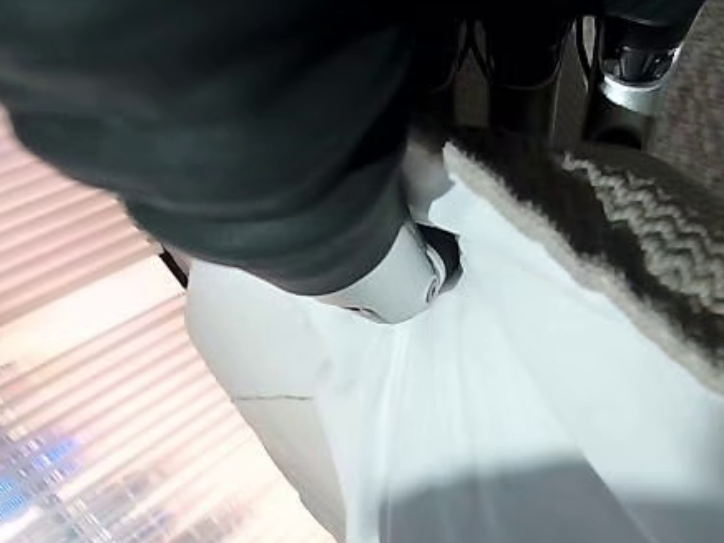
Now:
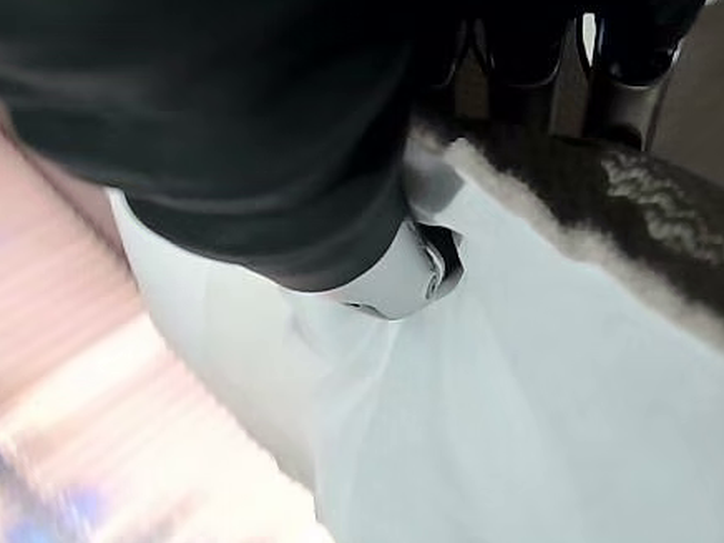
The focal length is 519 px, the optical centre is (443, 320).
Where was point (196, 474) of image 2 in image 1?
[180, 436]
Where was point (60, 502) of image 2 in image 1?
[32, 447]
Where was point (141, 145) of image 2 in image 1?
on the gripper
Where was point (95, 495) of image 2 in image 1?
[70, 445]
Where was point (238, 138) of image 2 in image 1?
on the gripper
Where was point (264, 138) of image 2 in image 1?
on the gripper
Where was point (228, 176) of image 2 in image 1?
on the gripper
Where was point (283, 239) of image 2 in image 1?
on the gripper
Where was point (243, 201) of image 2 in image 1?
on the gripper
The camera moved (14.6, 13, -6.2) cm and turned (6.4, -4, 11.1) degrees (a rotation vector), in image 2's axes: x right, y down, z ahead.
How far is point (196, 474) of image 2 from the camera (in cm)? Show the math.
Same point in image 1: (180, 436)
Lens distortion: small
With the camera's turn undone = (180, 436) rotated by (-6.4, 4, -11.1) degrees = (248, 540)
Parallax in y = 540 − 474 = 66 px
Pixels from centre = 540 − 320 = 220 px
Depth = (focal length × move down − pixels from centre × move ahead) ÷ parallax = (519 × 13 − 220 × (-6.2)) ÷ 66 = (6747 − (-1364)) ÷ 66 = 8111 ÷ 66 = 122.9 cm
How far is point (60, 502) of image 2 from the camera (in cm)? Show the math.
Same point in image 1: (32, 447)
Lens distortion: small
With the camera's turn undone = (32, 447) rotated by (-6.4, 4, -11.1) degrees = (109, 576)
Parallax in y = 576 − 502 = 74 px
Pixels from centre = 576 − 320 = 256 px
Depth = (focal length × move down − pixels from centre × move ahead) ÷ parallax = (519 × 13 − 256 × (-6.2)) ÷ 74 = (6747 − (-1587.2)) ÷ 74 = 8334.2 ÷ 74 = 112.6 cm
